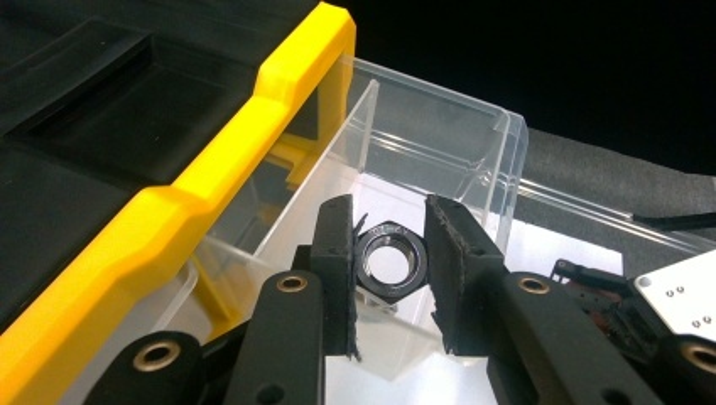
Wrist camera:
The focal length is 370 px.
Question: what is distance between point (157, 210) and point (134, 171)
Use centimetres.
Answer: About 2.6 cm, straight-line.

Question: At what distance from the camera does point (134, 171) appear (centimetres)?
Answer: Roughly 11.7 cm from the viewpoint.

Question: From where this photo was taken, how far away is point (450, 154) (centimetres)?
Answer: Somewhere near 20.2 cm.

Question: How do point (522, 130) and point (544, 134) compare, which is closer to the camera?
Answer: Should be point (522, 130).

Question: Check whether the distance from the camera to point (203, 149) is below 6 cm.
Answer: no

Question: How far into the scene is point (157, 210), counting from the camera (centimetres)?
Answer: Close to 10.2 cm.

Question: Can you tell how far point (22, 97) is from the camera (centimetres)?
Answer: Close to 12.6 cm.

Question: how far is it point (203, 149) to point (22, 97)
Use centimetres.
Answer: approx 6.5 cm

